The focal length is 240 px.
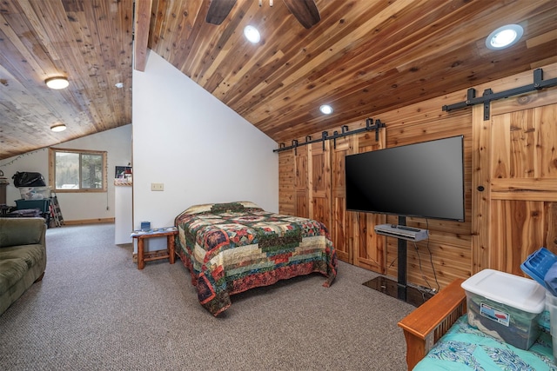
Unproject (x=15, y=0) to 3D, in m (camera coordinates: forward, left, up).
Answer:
(1.85, 2.03, 1.43)

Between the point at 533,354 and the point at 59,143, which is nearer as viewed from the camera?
the point at 533,354

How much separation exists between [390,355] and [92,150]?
8.40 meters

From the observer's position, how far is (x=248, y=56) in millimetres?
2967

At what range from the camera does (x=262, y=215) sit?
3.61 m

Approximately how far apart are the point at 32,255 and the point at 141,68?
2719 mm

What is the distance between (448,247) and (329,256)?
46.6 inches

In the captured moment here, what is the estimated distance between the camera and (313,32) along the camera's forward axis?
231cm

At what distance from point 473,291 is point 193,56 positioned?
12.9 ft

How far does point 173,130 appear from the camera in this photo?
386cm

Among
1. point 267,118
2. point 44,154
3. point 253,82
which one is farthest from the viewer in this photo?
point 44,154

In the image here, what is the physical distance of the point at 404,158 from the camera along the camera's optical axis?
234 cm

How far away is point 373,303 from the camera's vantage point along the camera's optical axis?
2.25m

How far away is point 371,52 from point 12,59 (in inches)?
140

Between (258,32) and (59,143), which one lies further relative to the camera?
(59,143)

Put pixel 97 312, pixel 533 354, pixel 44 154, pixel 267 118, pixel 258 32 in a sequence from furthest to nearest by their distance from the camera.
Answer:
pixel 44 154
pixel 267 118
pixel 258 32
pixel 97 312
pixel 533 354

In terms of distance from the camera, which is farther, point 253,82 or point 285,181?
point 285,181

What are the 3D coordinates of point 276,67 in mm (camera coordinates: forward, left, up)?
(2943, 27, 1454)

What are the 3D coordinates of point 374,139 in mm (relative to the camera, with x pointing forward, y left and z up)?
(3021, -1213, 582)

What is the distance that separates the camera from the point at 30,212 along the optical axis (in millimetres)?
5262

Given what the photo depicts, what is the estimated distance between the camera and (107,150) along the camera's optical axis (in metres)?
7.11

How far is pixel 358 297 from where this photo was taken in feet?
7.77

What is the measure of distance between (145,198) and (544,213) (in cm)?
439
